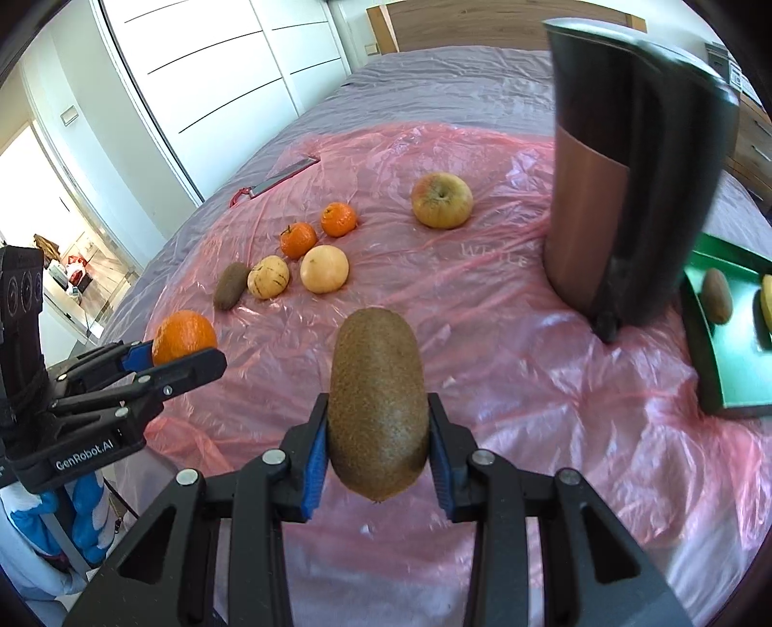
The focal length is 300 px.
how wide would u say the kiwi located at (379,408) is
(in centimeters) Reply in plain English.
From the image, the width of the kiwi located at (379,408) is estimated at 3 cm.
Which is closest to the camera between the kiwi located at (379,408) and the apple located at (440,199)? Reply in plain English.
Of the kiwi located at (379,408) and the apple located at (440,199), nearest the camera position is the kiwi.
